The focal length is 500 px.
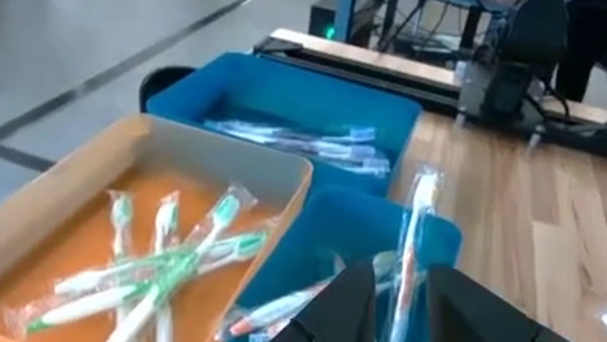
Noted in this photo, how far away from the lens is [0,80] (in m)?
2.516

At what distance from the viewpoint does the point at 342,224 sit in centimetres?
44.2

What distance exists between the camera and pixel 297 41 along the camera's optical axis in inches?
34.50

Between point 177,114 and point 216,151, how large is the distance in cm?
10.0

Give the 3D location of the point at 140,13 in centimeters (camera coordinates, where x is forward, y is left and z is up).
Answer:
(348.4, 105.4, 102.6)

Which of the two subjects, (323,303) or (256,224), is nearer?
(323,303)

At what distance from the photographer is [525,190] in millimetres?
580

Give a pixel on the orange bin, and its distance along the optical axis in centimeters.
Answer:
[151, 286], 37.9 centimeters

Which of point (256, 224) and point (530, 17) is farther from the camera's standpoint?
point (530, 17)

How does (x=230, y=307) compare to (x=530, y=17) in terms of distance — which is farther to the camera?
(x=530, y=17)

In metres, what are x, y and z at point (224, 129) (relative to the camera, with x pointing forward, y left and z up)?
(0.591, 0.088, 0.046)

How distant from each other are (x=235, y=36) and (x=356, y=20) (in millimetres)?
1587

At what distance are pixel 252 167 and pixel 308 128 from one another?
0.179 m

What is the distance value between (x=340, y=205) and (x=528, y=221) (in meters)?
0.236

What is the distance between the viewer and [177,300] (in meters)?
0.391

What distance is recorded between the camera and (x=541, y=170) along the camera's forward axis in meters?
0.627

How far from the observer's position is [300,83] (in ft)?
2.085

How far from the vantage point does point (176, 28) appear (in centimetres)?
332.6
